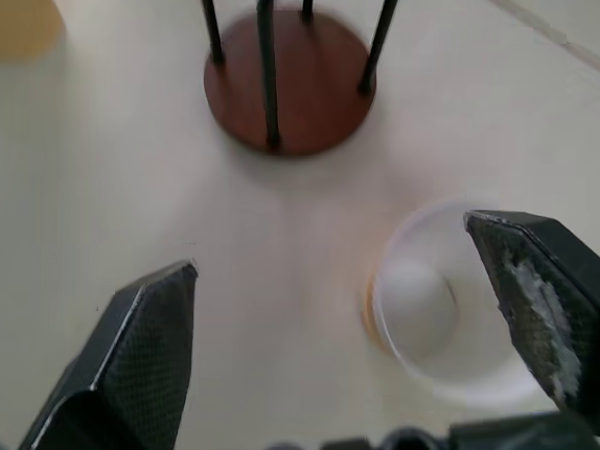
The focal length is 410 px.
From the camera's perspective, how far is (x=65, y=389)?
60 mm

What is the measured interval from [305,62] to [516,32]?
6.20 inches

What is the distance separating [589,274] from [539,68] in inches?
10.75

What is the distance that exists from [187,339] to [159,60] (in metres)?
0.208

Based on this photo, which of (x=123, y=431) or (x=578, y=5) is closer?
(x=123, y=431)

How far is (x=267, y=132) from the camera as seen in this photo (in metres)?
0.237

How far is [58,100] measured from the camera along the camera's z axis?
0.769 feet

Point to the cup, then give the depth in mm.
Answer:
(423, 307), 227 mm

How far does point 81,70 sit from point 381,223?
0.198 m

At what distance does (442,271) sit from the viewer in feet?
0.766

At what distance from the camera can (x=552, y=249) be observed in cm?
7.2

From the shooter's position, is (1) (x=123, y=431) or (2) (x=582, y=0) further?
(2) (x=582, y=0)

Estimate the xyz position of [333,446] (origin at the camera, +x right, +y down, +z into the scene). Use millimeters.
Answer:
(5, 33, 60)

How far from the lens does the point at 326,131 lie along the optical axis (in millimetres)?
242

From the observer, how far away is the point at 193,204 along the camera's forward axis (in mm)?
226

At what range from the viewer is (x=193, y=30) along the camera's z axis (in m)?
0.253

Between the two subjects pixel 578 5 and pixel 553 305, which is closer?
pixel 553 305

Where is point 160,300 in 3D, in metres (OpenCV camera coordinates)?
(-0.028, 0.015, 0.082)
